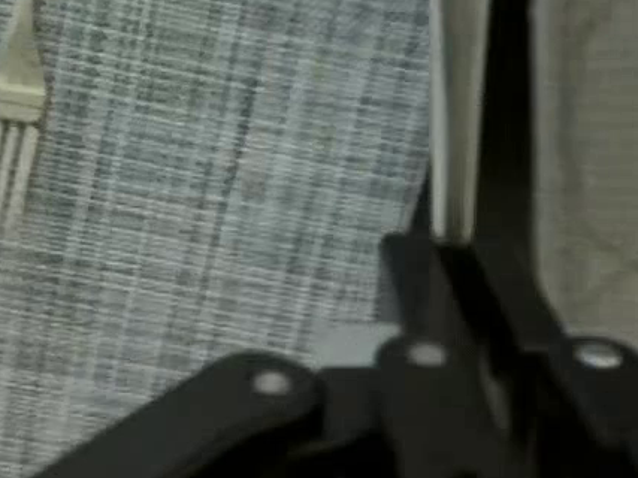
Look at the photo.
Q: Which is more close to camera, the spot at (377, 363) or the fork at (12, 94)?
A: The spot at (377, 363).
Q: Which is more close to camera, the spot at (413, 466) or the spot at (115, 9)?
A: The spot at (413, 466).
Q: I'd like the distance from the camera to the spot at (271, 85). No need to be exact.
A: 366 millimeters.
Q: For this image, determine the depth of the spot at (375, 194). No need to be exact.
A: 384 millimeters.
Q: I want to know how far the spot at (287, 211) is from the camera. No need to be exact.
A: 383 millimeters.
